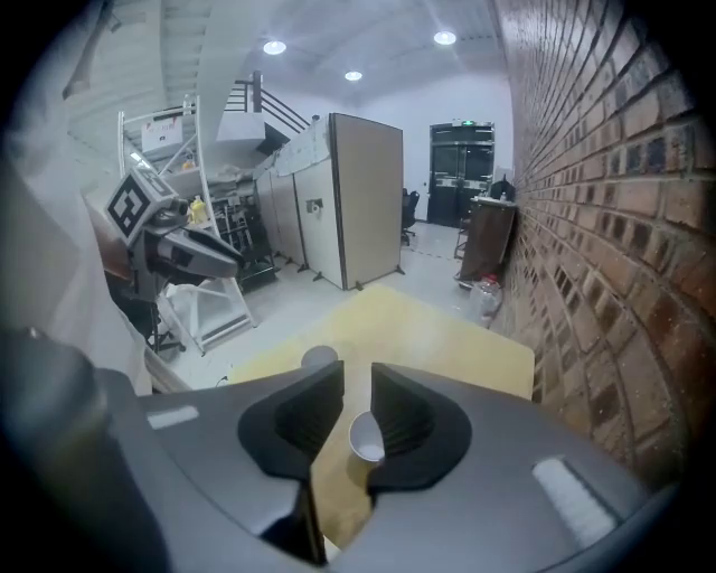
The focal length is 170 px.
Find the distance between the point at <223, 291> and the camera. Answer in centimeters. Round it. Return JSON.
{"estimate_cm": 166}

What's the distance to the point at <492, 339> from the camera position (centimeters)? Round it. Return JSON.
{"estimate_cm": 40}

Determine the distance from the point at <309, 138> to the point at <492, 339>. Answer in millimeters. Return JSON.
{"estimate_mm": 2087}

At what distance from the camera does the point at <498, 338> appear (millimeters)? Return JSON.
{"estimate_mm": 396}

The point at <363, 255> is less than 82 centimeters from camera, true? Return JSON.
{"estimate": false}

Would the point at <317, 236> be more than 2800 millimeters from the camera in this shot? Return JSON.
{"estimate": false}

